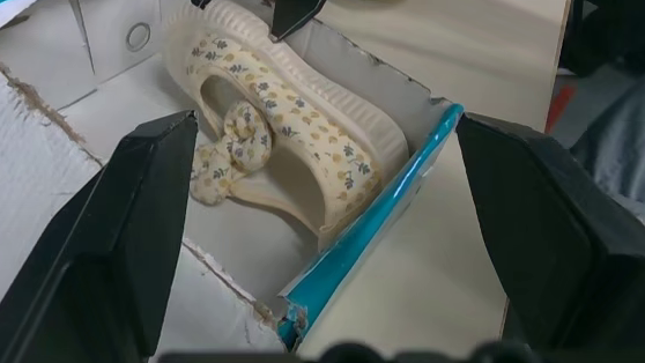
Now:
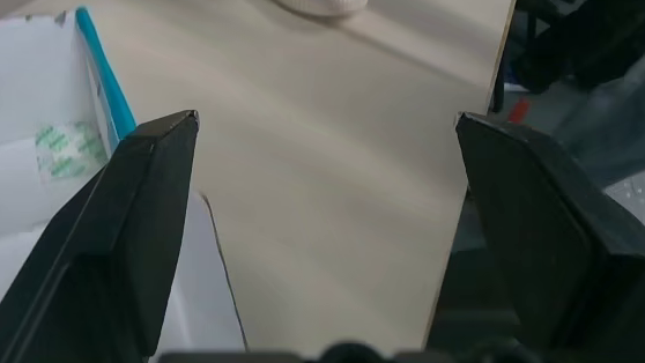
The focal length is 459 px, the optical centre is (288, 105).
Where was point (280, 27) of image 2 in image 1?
[337, 6]
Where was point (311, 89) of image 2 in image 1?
hidden
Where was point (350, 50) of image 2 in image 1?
[409, 28]
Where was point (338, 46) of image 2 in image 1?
[396, 25]
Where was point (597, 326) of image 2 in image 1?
on the gripper
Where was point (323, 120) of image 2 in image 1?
hidden
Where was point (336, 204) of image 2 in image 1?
hidden
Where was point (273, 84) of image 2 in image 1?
hidden
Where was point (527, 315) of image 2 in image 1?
on the gripper
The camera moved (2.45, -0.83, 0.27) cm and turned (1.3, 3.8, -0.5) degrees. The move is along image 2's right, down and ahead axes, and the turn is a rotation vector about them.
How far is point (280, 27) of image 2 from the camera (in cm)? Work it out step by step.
Match in image 1: (337, 6)
Lens distortion: small
Corrected for the turn = (337, 6) rotated by (-1.3, -3.8, 0.5) degrees = (307, 18)
Parallax in x = 307 - 280 = 27 px
Pixels from centre = 307 - 288 = 19 px
Depth = (focal length × move right - pixels from centre × move ahead) / parallax = (459 × 2.45 - 19 × 0.27) / 27 = (1124.55 - 5.13) / 27 = 1119.42 / 27 = 41.5 cm
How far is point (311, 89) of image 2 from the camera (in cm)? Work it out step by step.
Match in image 1: hidden, so can't triangulate
Depth ≈ 36.2 cm
